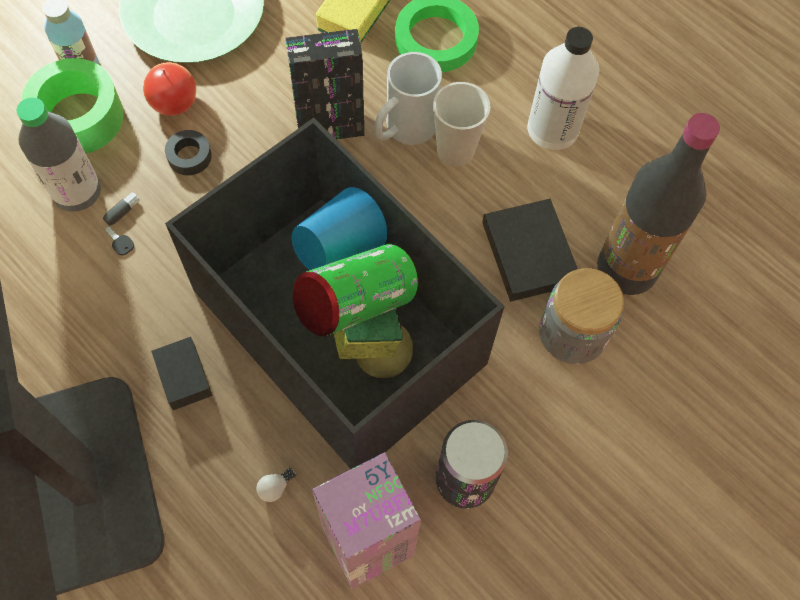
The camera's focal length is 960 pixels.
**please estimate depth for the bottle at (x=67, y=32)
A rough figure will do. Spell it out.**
one thousand two hundred one millimetres

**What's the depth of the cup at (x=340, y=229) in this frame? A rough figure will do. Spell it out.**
one thousand fourteen millimetres

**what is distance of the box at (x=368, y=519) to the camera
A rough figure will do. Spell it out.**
eight hundred fifty millimetres

